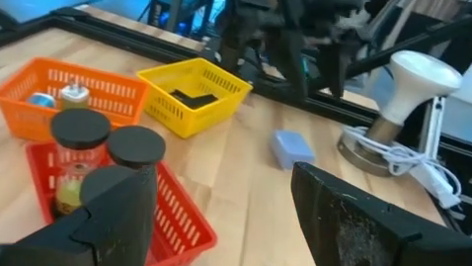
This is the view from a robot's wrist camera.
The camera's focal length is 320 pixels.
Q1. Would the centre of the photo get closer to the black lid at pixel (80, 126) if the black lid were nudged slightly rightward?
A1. yes

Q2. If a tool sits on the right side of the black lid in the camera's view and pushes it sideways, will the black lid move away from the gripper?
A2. yes

